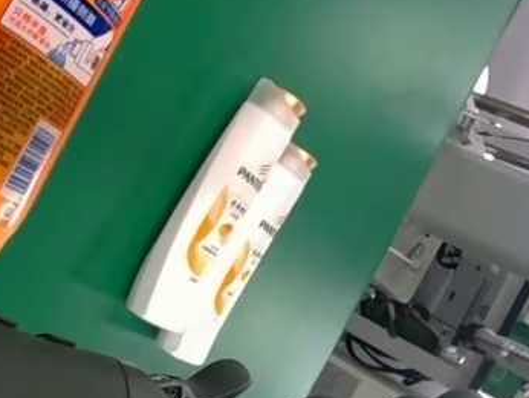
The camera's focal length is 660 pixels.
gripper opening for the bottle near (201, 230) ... 1.8 inches.
